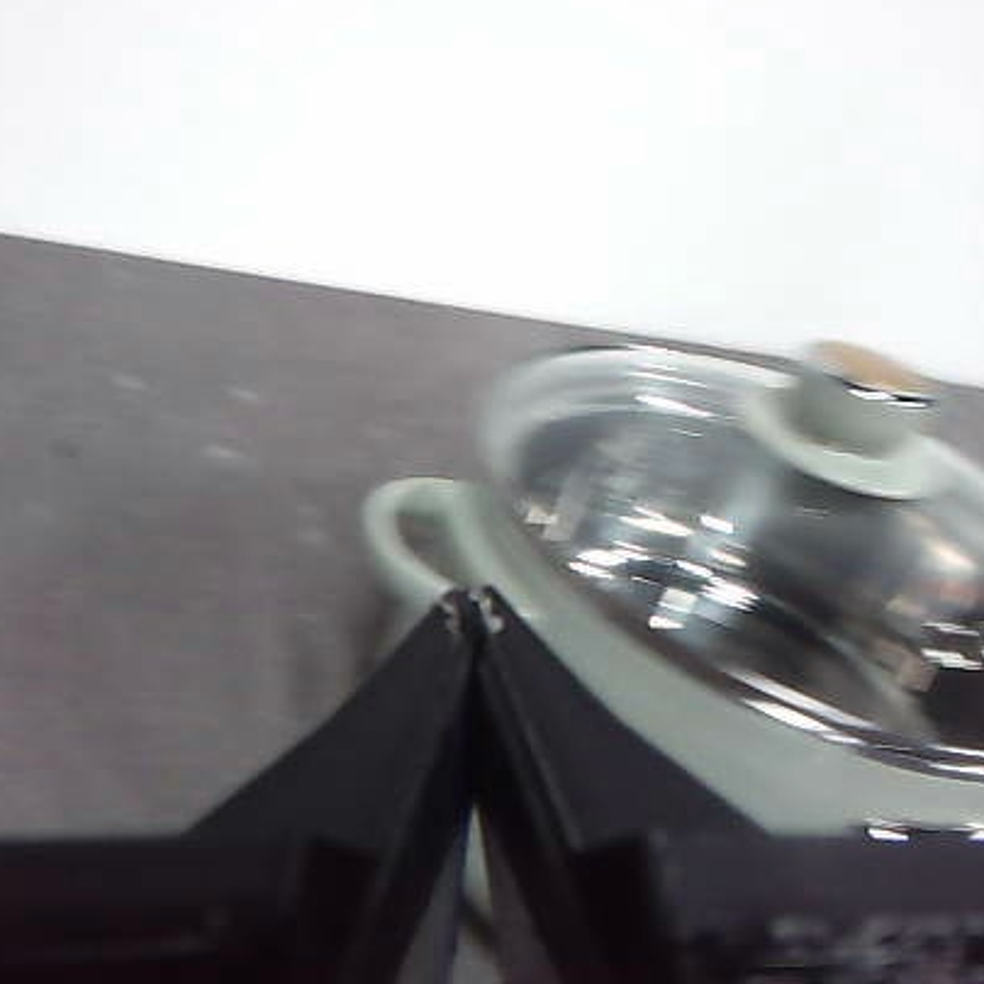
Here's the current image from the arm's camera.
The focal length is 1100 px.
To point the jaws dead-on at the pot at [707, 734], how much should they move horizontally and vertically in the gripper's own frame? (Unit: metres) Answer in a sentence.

The sideways and vertical offset from the gripper's axis to the pot at [707, 734] is 0.062 m to the right and 0.112 m down.

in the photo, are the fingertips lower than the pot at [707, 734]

No.

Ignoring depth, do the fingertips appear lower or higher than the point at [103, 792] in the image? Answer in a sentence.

In the image, the fingertips appear higher than the point at [103, 792].

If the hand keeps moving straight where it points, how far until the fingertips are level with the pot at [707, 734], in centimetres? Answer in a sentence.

Along the tool axis, the pot at [707, 734] sits beyond the tool tip by 12.6 cm.

